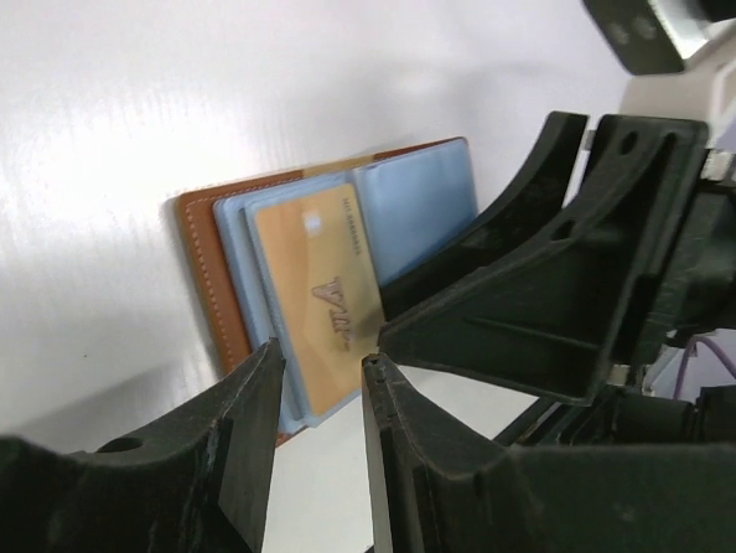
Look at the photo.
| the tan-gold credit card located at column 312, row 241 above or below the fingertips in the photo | above |
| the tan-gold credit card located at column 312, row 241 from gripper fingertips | 2.5 in |
